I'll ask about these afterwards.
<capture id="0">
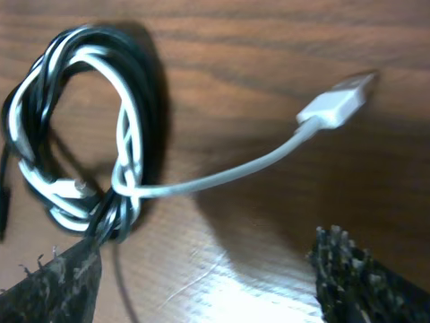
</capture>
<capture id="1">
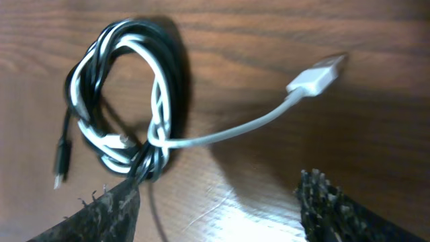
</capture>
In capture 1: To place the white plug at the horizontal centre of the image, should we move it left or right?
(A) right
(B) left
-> (B) left
